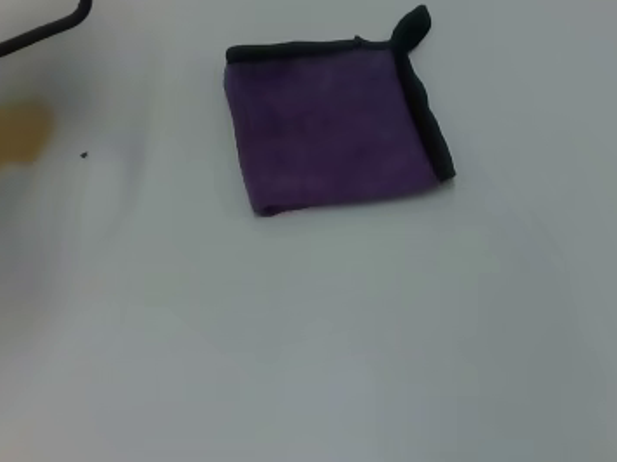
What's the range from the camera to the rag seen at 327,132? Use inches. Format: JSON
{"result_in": 23.2}
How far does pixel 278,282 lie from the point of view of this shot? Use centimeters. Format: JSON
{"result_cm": 54.4}
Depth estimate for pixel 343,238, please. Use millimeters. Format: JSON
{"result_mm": 557}
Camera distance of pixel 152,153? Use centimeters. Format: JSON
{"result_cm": 59.2}
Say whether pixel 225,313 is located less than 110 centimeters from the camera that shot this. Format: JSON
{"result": true}
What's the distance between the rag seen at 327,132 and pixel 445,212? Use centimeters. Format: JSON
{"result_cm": 8.2}
